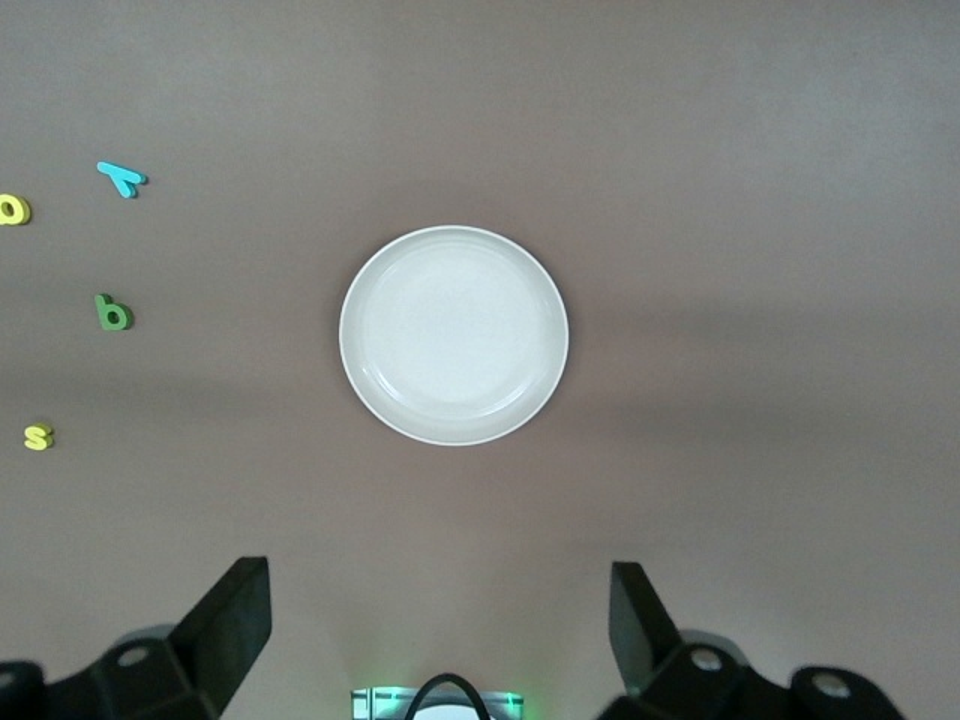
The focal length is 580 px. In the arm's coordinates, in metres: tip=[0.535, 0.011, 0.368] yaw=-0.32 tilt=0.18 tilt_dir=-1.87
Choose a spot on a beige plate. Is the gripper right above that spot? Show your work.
Beige plate: pixel (453, 335)
Going straight down, the gripper lands at: (465, 310)
Error right in the picture ≈ -0.010 m
Error up in the picture ≈ -0.022 m
Picture right, in the arm's axes = (cos(yaw), sin(yaw)) = (cos(-0.32), sin(-0.32)) = (0.949, -0.315)
Picture up, in the arm's axes = (-sin(yaw), cos(yaw)) = (0.315, 0.949)
Move = error right × picture right + error up × picture up = -0.010 × (0.949, -0.315) + (-0.022) × (0.315, 0.949) = (-0.016, -0.018) m
Goal = tip + move = (0.535, 0.011) + (-0.016, -0.018) = (0.519, -0.007) m
Length of the move = √((-0.016)² + (-0.018)²) = 0.024 m
Lined up (within 0.02 m)? 0.024 ≥ 0.02, so no
